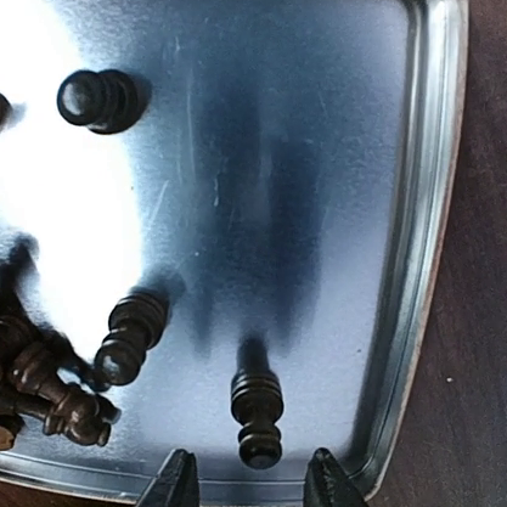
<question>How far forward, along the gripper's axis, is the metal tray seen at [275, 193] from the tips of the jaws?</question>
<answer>37 mm from the fingertips.</answer>
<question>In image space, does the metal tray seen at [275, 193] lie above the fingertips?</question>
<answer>Yes.</answer>
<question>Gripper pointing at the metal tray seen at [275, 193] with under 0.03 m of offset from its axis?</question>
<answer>no</answer>
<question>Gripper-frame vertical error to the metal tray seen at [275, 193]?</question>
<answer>Shift 58 mm up.</answer>
